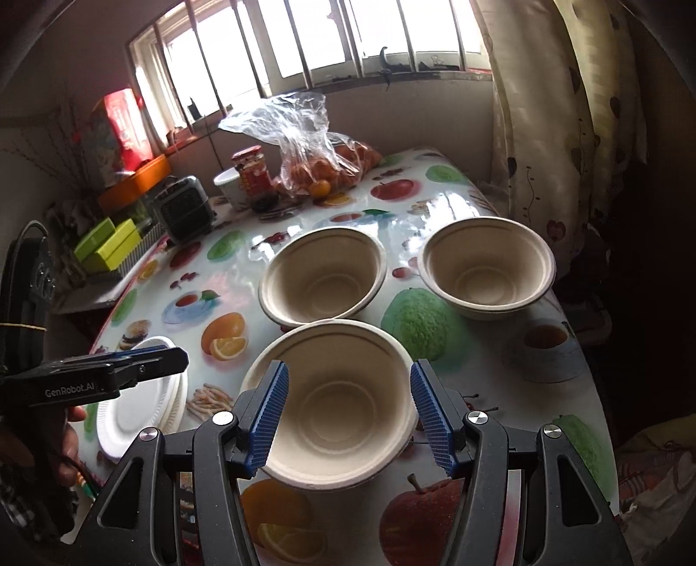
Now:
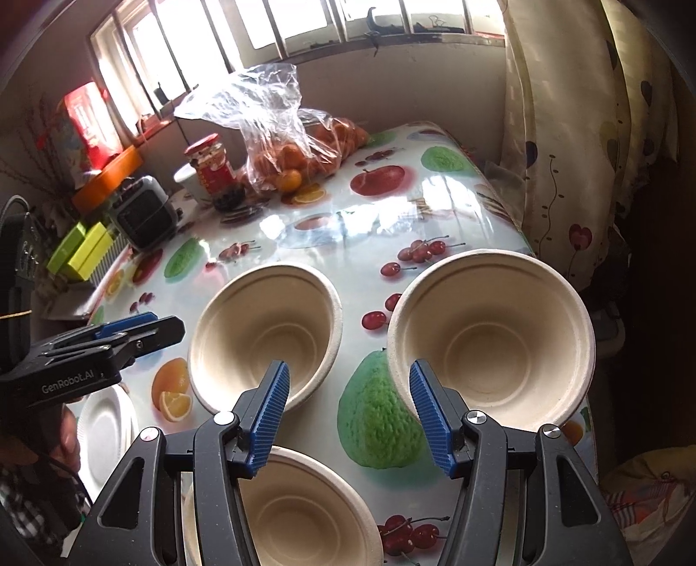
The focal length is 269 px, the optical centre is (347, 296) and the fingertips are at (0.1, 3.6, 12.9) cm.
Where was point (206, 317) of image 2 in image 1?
[270, 269]
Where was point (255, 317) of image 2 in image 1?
[309, 271]
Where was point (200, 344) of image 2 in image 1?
[268, 284]
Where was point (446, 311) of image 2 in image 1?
[453, 259]
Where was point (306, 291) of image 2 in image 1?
[355, 247]
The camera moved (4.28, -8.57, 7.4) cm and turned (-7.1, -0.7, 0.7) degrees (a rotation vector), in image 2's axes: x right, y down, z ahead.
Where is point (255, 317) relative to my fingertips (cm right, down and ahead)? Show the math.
Same point in image 1: (309, 271)
Lens distortion: small
Without the rotation = (309, 271) rotated by (7.1, 0.7, -0.7) degrees = (311, 237)
Parallax in y = 237 - 317 = -80 px
Pixels from centre = 237 - 296 = -59 px
Depth = (focal length * move down - pixels from centre * move ahead) / parallax = (269 * (-8.57) - (-59) * 7.4) / (-80) = (-2305.33 - (-436.6)) / (-80) = -1868.73 / (-80) = 23.4 cm
Right of the camera ≈ -8.3 cm
Down from the camera ≈ 1.9 cm
Offset = (right, down, depth) - fingertips = (-8.3, 1.9, 23.4) - (0.1, 3.6, 12.9) = (-8.4, -1.7, 10.5) cm
Between the fingers? no
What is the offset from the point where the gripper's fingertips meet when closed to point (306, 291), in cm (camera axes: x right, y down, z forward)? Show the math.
Same point in image 1: (355, 247)
Lens distortion: small
Without the rotation = (355, 247) rotated by (7.1, 0.7, -0.7) degrees = (358, 211)
Parallax in y = 211 - 291 = -80 px
Pixels from centre = 211 - 296 = -85 px
Depth = (focal length * move down - pixels from centre * move ahead) / parallax = (269 * (-8.57) - (-85) * 7.4) / (-80) = (-2305.33 - (-629)) / (-80) = -1676.33 / (-80) = 21.0 cm
Right of the camera = (x - centre x) * depth / focal length = (306 - 347) * 21.0 / 269 = -3.2 cm
Down from the camera = (y - centre y) * depth / focal length = (291 - 296) * 21.0 / 269 = -0.4 cm
Offset = (right, down, depth) - fingertips = (-3.2, -0.4, 21.0) - (0.1, 3.6, 12.9) = (-3.3, -4.0, 8.1) cm
Between the fingers? no
